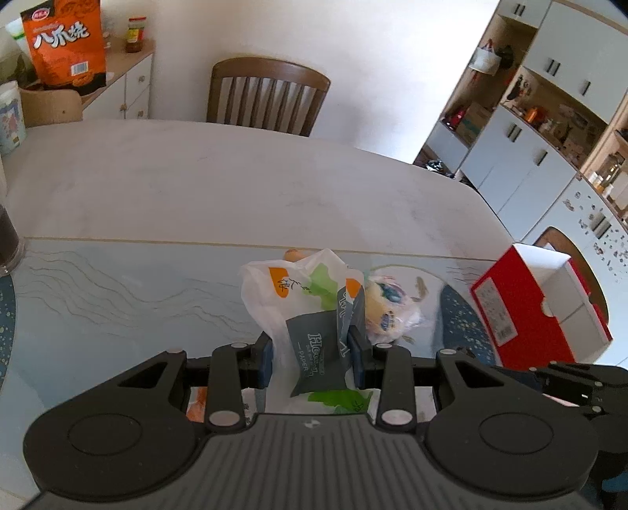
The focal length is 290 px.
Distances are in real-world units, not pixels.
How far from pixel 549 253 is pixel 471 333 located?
0.772 feet

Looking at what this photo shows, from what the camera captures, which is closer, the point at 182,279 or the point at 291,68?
the point at 182,279

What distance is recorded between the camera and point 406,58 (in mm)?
981

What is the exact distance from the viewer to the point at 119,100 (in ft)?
1.96

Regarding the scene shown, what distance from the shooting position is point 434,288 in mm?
398

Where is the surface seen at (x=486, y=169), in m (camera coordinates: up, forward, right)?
(0.812, 2.202, 1.560)

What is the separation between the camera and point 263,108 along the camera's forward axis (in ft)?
3.41

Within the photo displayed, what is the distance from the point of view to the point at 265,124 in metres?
1.09

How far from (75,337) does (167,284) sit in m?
0.12

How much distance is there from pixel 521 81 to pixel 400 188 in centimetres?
253.9

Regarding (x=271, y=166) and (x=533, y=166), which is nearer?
(x=271, y=166)

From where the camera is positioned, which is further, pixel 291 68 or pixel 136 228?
pixel 291 68

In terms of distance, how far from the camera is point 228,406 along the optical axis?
6.4 cm

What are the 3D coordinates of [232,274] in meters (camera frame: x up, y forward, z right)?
(-0.016, 0.310, -0.084)

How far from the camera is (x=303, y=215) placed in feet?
1.33

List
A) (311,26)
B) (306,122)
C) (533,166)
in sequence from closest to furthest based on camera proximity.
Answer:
(311,26) → (306,122) → (533,166)

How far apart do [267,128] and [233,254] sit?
0.94m

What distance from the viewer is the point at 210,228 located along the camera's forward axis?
1.117 ft

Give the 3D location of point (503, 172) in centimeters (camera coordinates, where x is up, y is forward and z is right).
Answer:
(73.9, 202.3, 161.9)

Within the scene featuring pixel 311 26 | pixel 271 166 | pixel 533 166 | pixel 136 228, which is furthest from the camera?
pixel 533 166

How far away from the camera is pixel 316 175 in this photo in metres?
0.48

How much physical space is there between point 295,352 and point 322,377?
0.02 m

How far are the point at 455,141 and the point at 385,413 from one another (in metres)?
3.11
